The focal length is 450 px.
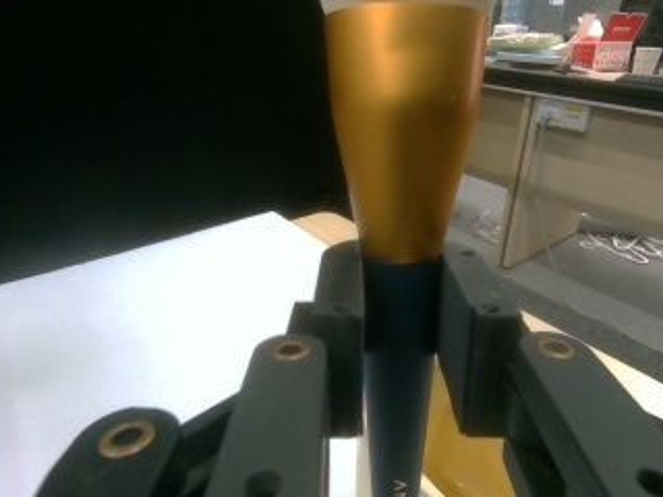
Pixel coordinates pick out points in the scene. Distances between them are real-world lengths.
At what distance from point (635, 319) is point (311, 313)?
183.6cm

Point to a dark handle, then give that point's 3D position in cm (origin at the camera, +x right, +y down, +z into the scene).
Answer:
[400, 351], at (1.4, 2.0, 8.9)

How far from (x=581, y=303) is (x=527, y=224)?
366 mm

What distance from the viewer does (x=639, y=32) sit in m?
1.58

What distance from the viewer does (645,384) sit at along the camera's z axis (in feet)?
1.20

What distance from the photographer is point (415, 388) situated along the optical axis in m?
0.09

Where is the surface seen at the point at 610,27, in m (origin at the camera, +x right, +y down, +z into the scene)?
(0.972, -0.770, 1.504)

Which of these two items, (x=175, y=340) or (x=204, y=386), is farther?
(x=175, y=340)

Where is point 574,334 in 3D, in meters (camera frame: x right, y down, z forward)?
(0.826, 0.292, 1.476)

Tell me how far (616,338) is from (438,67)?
5.581ft

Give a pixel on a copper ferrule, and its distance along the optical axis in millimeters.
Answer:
(405, 133), 73 millimeters

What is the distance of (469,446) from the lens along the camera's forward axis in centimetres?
24.1

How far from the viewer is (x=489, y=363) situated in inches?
2.86

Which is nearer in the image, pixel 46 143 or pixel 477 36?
pixel 477 36

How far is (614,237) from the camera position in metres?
2.09

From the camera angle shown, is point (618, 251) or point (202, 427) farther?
point (618, 251)

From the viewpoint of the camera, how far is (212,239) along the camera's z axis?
1.873 feet

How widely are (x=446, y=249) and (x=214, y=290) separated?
0.41m

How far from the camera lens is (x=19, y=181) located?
0.57 metres
